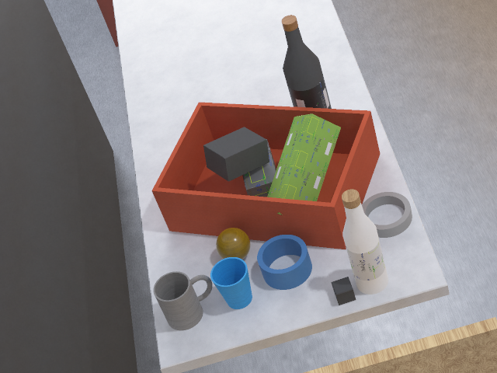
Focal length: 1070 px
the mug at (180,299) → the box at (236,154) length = 0.32 metres
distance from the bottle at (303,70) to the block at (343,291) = 0.47 metres
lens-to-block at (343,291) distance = 1.92 metres
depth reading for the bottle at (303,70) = 2.12 metres
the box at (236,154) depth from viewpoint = 2.07 metres
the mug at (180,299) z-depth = 1.93 metres
